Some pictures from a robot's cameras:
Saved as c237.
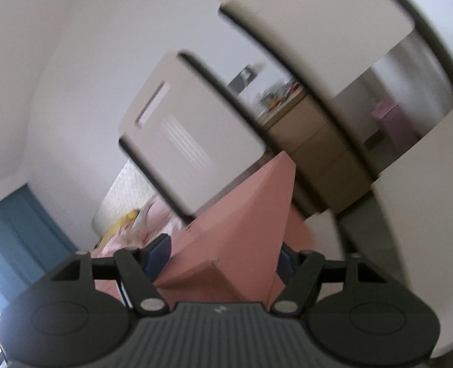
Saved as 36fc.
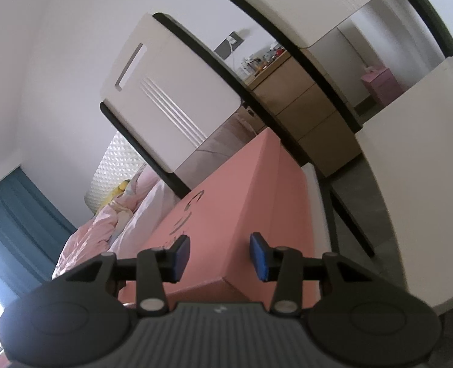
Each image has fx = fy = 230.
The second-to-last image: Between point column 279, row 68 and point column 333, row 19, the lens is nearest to point column 333, row 19.
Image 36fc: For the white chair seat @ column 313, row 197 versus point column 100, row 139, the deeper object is point column 100, row 139.
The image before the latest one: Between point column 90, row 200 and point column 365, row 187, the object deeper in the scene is point column 90, row 200.
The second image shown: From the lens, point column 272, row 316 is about 5.1 centimeters away.
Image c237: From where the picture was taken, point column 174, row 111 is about 51.1 centimeters away.
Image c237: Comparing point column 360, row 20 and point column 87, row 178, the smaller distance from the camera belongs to point column 360, row 20.
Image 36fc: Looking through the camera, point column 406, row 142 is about 24.1 centimeters away.
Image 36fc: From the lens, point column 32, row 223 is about 214.8 centimeters away.
